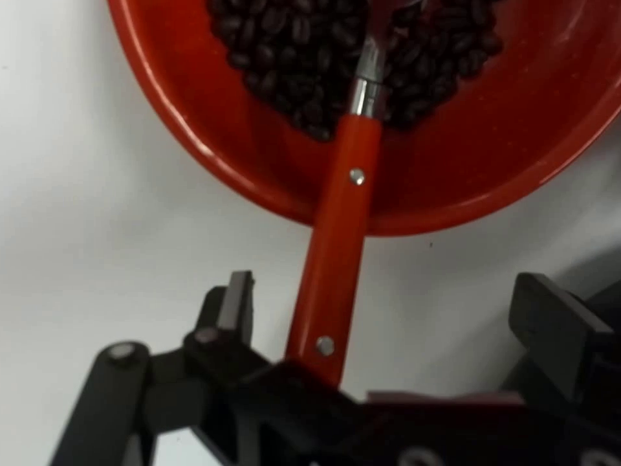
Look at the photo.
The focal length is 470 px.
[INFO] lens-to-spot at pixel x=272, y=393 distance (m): 0.089
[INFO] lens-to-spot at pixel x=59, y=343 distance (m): 0.221
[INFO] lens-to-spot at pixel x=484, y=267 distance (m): 0.226
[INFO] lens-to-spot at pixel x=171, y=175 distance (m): 0.201
